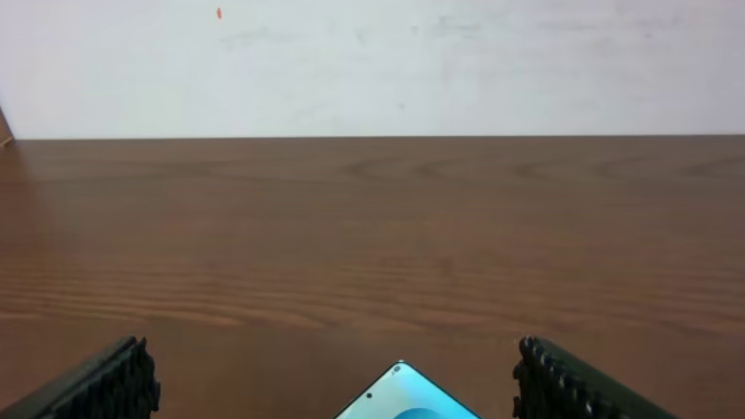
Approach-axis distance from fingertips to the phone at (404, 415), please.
I'd say 4.0in.
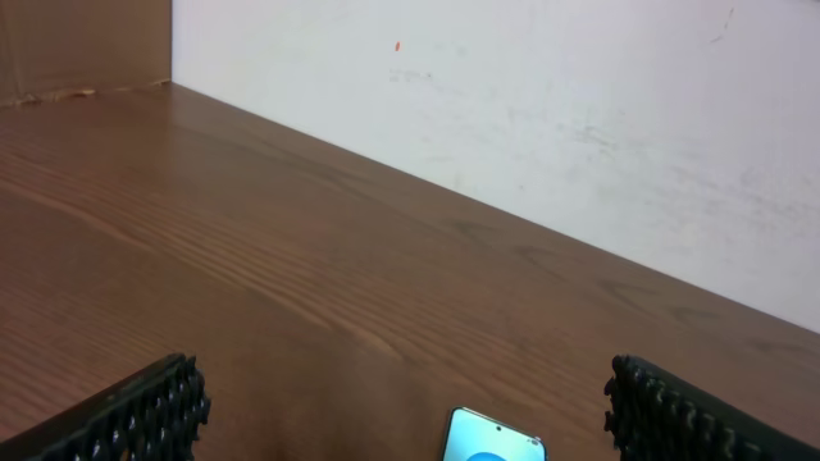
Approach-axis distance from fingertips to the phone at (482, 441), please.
I'd say 4.5in.
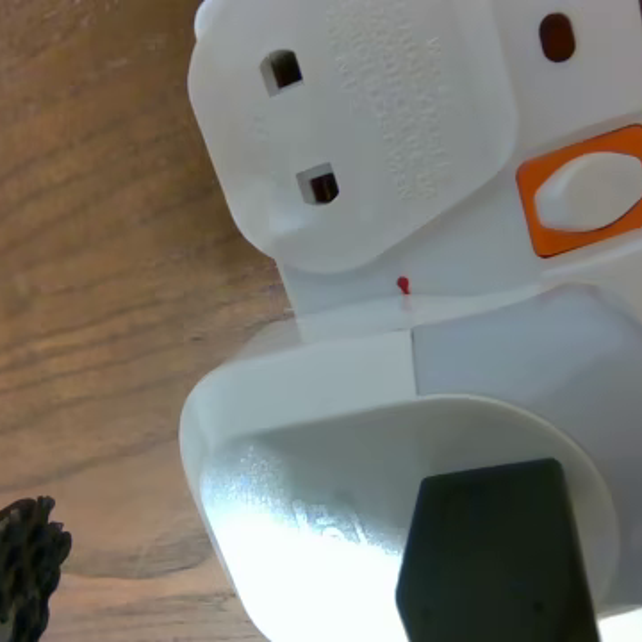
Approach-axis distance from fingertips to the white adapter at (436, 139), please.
I'd say 0.8in.
